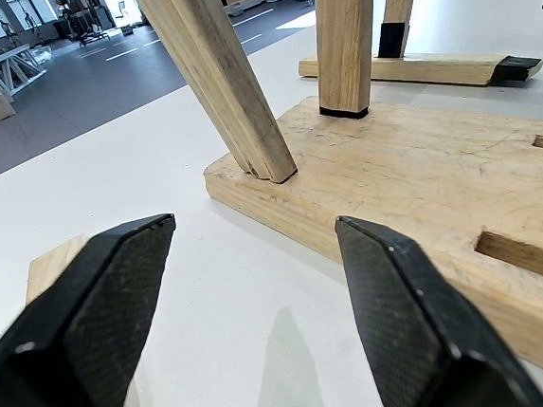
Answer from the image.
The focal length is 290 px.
If you stretched a string from point [373, 235] straight to point [454, 88], how long would it be, in centimeters? 27.9 centimeters.
Which one is more in the foreground, point [35, 163] or point [407, 263]? Point [407, 263].
What's the z-distance of point [44, 199] from the camera, in centimeters? 27.9 centimeters.
